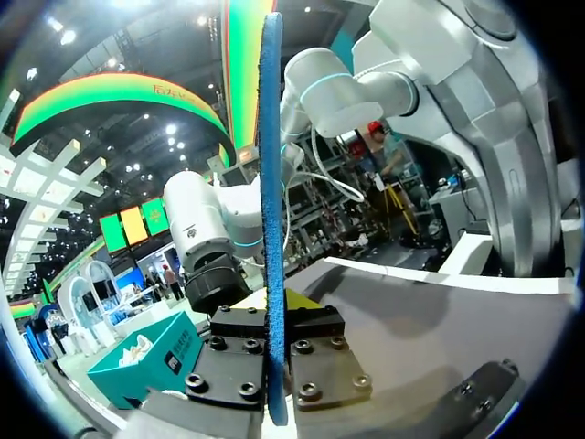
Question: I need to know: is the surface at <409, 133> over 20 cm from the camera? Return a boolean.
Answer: True

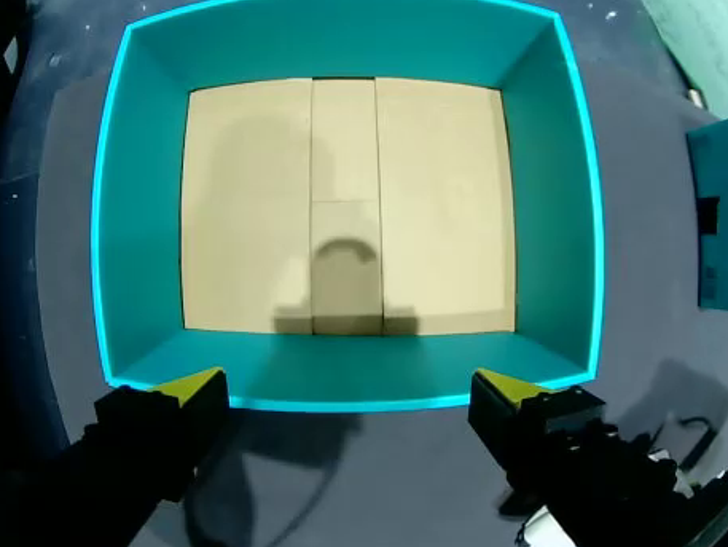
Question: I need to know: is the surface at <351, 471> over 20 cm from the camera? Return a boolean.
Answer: True

